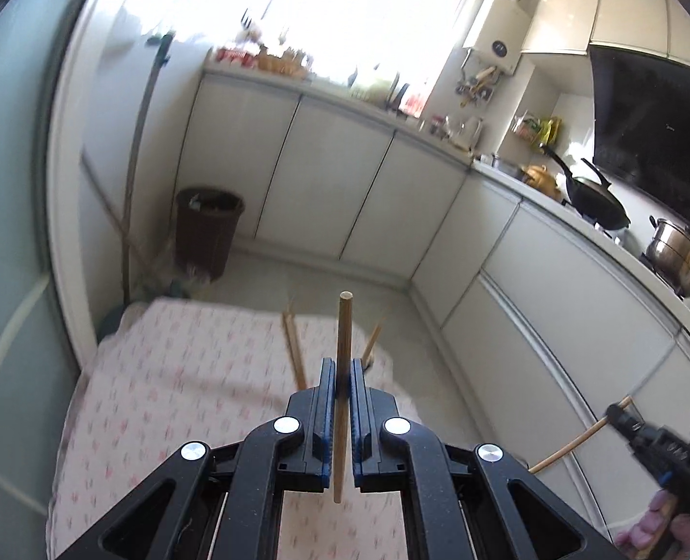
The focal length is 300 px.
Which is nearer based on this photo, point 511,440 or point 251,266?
point 511,440

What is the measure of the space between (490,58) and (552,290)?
4.785 feet

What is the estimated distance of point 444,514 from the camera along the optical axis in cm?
4.3

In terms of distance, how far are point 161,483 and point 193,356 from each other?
487 millimetres

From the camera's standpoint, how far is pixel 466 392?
1.028 meters

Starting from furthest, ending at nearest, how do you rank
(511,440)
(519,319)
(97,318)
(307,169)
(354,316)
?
(354,316), (307,169), (519,319), (511,440), (97,318)

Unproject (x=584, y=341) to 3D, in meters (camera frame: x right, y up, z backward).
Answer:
(0.653, -0.156, -0.606)

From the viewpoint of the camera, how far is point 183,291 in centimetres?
82.6

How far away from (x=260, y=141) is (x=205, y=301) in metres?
0.635

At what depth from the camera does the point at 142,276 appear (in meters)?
0.855

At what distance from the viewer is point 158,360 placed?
426 mm

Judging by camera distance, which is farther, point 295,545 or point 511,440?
point 511,440

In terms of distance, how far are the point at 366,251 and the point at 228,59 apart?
1.074 meters

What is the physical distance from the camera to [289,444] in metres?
0.069

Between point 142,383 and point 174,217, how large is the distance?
92.2 centimetres

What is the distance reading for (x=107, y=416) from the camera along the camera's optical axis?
30.0 centimetres

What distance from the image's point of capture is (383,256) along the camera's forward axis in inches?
56.77

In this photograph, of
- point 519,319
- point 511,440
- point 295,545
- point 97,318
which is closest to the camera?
point 295,545

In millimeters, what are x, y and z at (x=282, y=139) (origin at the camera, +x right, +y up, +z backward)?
(-238, 546, -1050)

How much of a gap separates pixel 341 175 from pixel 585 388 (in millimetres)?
1145

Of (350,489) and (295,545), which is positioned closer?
(295,545)

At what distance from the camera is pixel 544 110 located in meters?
1.278

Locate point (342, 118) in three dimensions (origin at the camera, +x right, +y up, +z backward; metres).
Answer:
(-0.010, 0.629, -1.040)
